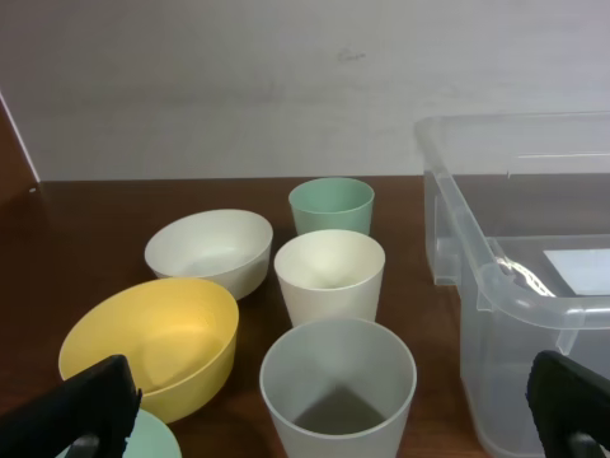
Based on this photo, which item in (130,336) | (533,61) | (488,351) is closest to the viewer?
(488,351)

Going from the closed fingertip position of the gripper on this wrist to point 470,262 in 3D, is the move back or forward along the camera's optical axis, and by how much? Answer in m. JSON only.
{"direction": "forward", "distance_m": 0.105}

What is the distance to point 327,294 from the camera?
10.33 inches

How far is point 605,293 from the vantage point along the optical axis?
345 mm

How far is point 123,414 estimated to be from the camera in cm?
9.4

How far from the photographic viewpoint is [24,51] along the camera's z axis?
620 mm

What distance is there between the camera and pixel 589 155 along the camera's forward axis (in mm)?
376

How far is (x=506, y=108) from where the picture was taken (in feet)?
1.802

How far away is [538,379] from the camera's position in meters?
0.088

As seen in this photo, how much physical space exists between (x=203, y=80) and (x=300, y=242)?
0.383 meters

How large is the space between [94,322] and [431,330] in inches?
10.38

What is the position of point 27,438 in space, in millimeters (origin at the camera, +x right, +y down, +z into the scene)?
(-43, 32, 66)

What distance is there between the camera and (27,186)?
70.2 cm

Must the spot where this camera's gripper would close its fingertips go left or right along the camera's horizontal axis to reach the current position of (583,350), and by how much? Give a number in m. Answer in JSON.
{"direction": "right", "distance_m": 0.121}

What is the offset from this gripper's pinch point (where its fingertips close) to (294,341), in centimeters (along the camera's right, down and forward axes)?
(-1.2, 2.9, 13.6)

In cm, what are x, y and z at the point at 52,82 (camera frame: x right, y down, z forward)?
(-37.0, -21.6, 63.5)

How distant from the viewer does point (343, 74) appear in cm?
56.3

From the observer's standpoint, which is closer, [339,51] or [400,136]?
[339,51]

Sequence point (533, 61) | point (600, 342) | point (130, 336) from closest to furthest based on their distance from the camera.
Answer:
point (600, 342) < point (130, 336) < point (533, 61)

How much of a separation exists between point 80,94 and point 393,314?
567 mm

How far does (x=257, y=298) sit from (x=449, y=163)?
22.6 cm

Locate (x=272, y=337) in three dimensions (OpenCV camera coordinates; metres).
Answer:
(-0.026, 0.090, 0.346)

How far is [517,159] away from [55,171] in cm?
69.6

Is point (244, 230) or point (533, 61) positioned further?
point (533, 61)

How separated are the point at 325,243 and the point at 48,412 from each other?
0.263 metres

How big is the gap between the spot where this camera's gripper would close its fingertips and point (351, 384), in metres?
0.176

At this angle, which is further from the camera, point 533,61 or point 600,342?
point 533,61
